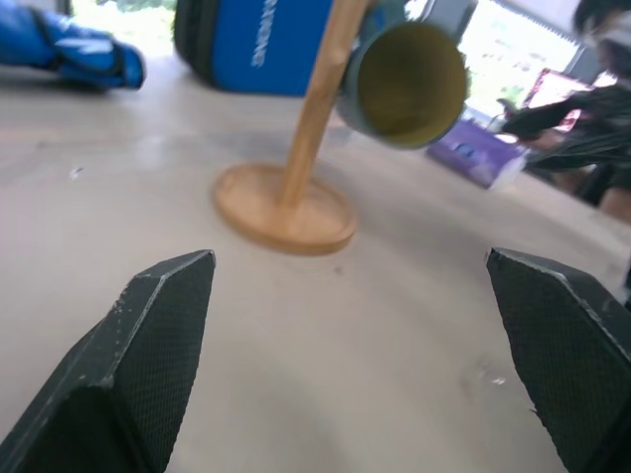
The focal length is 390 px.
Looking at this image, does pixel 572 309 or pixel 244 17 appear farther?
pixel 244 17

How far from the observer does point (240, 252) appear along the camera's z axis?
0.848ft

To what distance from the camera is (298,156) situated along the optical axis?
11.25 inches

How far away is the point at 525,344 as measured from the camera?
0.081m

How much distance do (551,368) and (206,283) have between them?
7.5 centimetres

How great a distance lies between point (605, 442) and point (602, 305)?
0.021 m

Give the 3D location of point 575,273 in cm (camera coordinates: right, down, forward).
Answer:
(5.0, 0.7, 7.4)

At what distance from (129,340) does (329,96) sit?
0.758ft

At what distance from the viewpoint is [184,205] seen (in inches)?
11.07

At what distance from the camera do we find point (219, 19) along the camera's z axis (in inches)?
17.78

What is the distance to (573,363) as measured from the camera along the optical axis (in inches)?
2.63

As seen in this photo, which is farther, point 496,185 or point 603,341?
point 496,185

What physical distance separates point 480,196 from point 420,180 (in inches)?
3.49

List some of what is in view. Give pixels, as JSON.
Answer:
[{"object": "mug", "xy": [404, 68]}]

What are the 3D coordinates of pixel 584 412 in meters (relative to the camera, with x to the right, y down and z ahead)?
(0.045, 0.029, 0.064)

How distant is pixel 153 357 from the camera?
6.6 centimetres

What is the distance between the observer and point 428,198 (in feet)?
1.472

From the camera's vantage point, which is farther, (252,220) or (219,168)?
(219,168)
